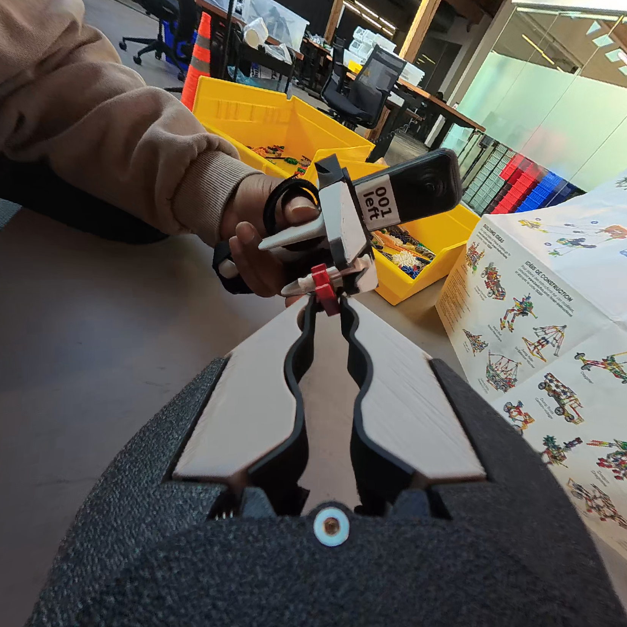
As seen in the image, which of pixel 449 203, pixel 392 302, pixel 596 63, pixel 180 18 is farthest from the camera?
pixel 596 63

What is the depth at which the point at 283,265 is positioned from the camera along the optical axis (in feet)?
0.748

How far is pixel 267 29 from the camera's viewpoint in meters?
2.338

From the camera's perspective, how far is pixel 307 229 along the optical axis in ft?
0.552

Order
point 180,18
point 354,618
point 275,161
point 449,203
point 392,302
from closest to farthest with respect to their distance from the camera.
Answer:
point 354,618 < point 449,203 < point 392,302 < point 275,161 < point 180,18

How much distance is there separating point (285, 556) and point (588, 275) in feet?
1.202

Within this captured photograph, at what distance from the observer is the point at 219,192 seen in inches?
10.39

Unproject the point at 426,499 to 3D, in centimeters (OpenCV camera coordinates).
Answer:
(2.2, 3.6, 5.6)

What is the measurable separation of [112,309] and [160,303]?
3.4cm

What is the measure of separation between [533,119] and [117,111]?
5.652 meters

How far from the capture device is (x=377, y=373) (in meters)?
0.088

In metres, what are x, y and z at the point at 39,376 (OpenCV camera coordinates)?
(-0.168, 0.040, 0.198)

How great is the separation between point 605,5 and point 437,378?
5635 mm

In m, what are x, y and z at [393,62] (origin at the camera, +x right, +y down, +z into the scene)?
(0.821, -2.513, 3.200)

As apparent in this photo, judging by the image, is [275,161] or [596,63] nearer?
[275,161]

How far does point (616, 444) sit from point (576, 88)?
5.458 metres

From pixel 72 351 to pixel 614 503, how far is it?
1.420ft

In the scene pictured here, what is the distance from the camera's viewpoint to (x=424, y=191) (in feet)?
0.795

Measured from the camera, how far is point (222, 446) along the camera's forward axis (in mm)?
69

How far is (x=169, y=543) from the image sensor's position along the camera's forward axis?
49 mm

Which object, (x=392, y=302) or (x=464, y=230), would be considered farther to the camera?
(x=464, y=230)

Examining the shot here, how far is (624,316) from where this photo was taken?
9.75 inches
